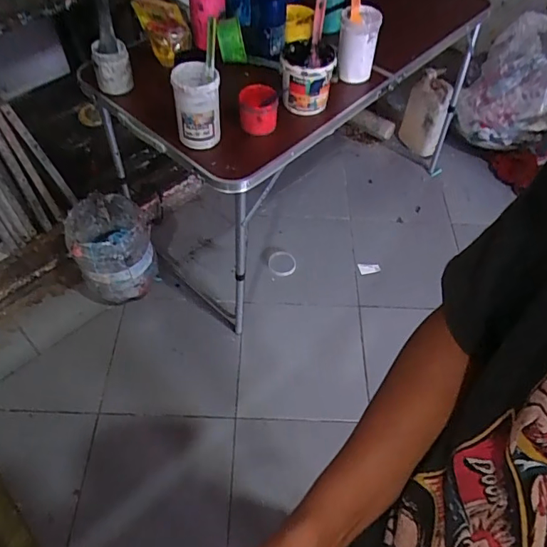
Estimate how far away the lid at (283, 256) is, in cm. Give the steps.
Edge pixels: (267, 263), (296, 263)
True size ~ 10.5 cm
Size in the image = 296 - 267 = 29 px
Focal length ~ 470 px
Depth = focal length * true size / size in the image = 470 * 10.5 / 29 = 170.2 cm
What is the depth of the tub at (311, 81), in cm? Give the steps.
Edge pixels: (308, 41), (308, 116)
True size ~ 17.5 cm
Size in the image = 116 - 41 = 75 px
Depth = focal length * true size / size in the image = 470 * 17.5 / 75 = 109.7 cm
